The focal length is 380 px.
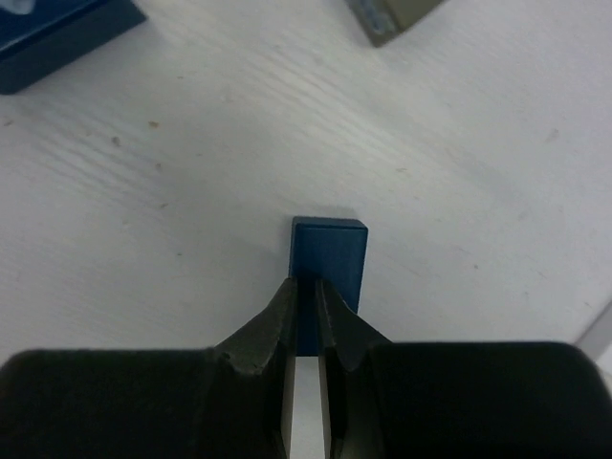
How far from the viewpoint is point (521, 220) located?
17.3 centimetres

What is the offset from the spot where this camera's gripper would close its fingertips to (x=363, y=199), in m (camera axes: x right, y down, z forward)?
(0.023, -0.033, 0.011)

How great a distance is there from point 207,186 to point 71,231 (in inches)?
2.23

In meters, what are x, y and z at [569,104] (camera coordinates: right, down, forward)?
(0.111, -0.057, 0.161)

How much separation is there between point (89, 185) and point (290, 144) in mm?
79

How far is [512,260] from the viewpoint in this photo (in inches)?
7.02

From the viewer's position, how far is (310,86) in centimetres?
14.5

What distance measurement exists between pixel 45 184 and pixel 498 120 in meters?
0.184

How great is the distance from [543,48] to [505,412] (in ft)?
0.561

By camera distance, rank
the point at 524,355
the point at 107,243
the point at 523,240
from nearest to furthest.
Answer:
the point at 524,355 → the point at 107,243 → the point at 523,240

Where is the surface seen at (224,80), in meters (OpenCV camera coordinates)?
(-0.033, -0.058, 0.140)

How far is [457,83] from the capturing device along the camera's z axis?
0.498 feet

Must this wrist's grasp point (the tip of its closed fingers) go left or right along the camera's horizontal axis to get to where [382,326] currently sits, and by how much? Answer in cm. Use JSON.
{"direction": "right", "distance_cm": 3.4}

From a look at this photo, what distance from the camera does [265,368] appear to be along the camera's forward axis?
0.062m

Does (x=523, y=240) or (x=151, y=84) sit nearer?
(x=151, y=84)

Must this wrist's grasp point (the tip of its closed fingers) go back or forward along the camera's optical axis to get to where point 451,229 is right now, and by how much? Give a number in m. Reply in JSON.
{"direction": "forward", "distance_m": 0.020}

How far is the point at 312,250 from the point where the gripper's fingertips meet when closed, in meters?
0.012

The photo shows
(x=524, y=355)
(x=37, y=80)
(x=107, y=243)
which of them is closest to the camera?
(x=524, y=355)

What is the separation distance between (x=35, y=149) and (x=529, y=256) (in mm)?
215

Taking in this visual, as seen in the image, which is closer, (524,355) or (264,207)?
(524,355)

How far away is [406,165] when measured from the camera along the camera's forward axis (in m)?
0.158

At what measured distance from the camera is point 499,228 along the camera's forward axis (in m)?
0.172

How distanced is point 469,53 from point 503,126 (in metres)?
0.034

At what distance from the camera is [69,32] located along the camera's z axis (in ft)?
0.365

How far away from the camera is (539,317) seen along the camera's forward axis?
0.190 metres

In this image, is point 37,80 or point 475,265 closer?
point 37,80

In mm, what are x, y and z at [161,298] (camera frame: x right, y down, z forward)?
(-65, 27, 160)
